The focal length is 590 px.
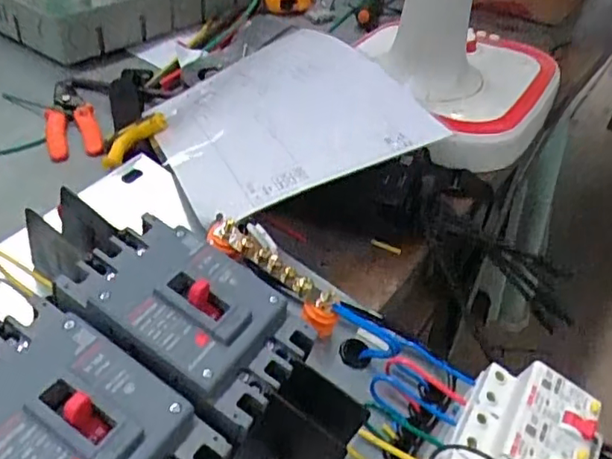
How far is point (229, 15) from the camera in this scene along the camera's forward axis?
839 millimetres

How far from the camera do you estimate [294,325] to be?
0.344 metres

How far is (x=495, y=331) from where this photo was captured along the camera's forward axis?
1.307 m

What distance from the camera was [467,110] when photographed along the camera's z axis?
25.30 inches

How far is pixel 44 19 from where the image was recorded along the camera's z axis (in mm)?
718

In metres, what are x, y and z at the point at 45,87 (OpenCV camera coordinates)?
(-0.302, -0.165, 0.687)

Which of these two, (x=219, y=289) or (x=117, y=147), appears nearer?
(x=219, y=289)

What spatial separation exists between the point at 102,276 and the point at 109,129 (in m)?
0.321

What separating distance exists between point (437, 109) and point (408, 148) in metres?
0.156

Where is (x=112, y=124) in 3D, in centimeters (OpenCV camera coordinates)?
(-20.1, -10.9, 61.3)

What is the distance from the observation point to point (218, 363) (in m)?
0.303

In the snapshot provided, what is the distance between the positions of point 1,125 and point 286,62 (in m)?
0.303

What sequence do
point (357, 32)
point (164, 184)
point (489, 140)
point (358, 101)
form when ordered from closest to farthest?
point (164, 184), point (358, 101), point (489, 140), point (357, 32)

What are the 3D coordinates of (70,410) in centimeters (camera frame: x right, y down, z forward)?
(-10.3, 8.0, 26.0)

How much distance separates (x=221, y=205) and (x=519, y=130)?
0.349 metres

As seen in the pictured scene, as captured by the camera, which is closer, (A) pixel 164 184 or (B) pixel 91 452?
(B) pixel 91 452

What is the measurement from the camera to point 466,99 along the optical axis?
0.632m

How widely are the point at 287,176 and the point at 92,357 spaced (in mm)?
208

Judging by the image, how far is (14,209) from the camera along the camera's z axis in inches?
20.88

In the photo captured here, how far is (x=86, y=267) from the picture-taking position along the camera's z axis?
33.2 cm

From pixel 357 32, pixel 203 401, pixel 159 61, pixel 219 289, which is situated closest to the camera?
pixel 203 401

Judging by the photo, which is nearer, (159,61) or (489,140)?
(489,140)

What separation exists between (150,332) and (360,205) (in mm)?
228
